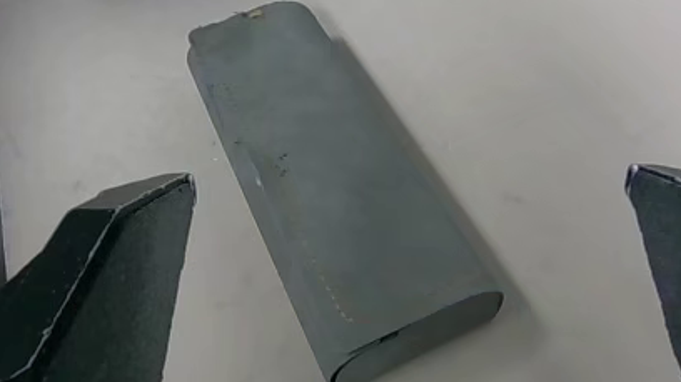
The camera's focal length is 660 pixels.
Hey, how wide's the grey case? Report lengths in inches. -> 2.2 in.
